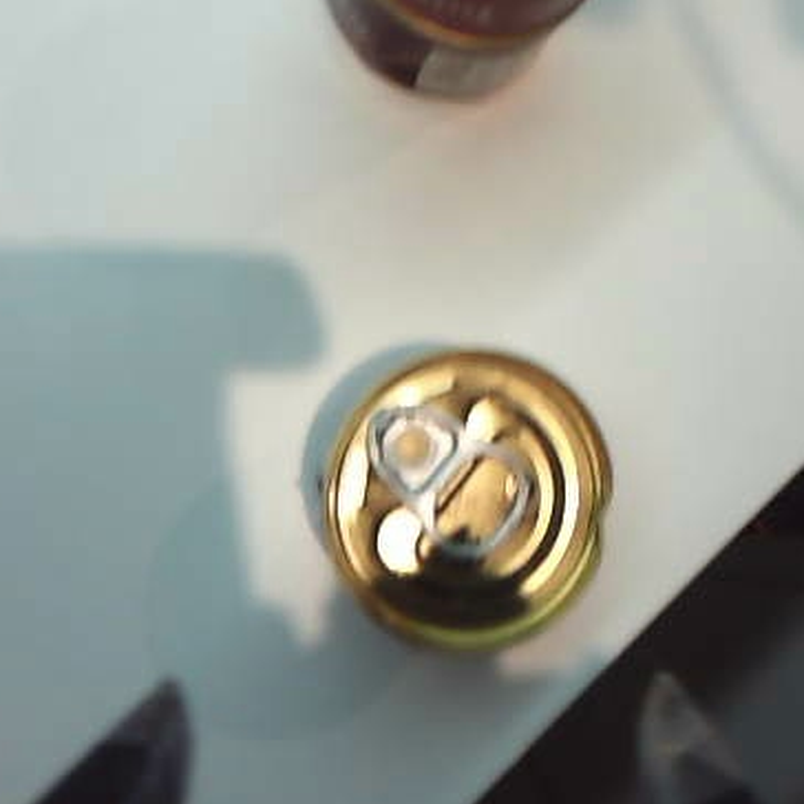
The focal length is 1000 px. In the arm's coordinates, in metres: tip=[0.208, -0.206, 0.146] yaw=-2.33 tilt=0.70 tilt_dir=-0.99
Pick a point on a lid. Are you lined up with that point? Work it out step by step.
Lid: at (467, 469)
Where the gripper would land if lowered straight down: (364, 609)
Error right in the image ≈ 0.018 m
Error up in the image ≈ 0.025 m
Image right, in the arm's axes = (cos(yaw), sin(yaw)) = (cos(-2.33), sin(-2.33)) = (-0.688, -0.725)
Image up, in the arm's axes = (-sin(yaw), cos(yaw)) = (0.725, -0.688)
Move = error right × image right + error up × image up = 0.018 × (-0.688, -0.725) + 0.025 × (0.725, -0.688) = (0.006, -0.030) m
New position = tip + move = (0.208, -0.206) + (0.006, -0.030) = (0.214, -0.236) m
Length of the move = √(0.006² + (-0.030)²) = 0.031 m
Lined up (within 0.02 m)? 0.031 ≥ 0.02, so no
